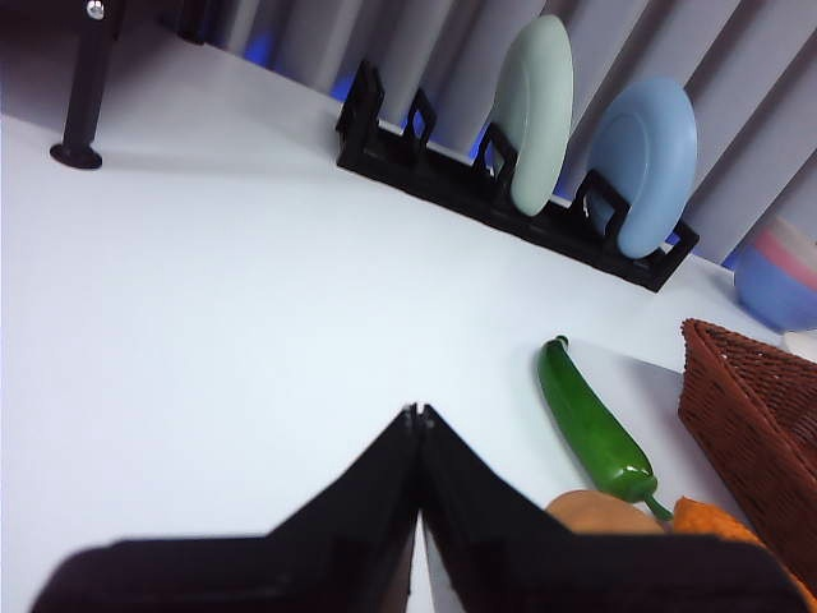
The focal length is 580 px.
the tan potato located at (585, 511) lateral side	Right.
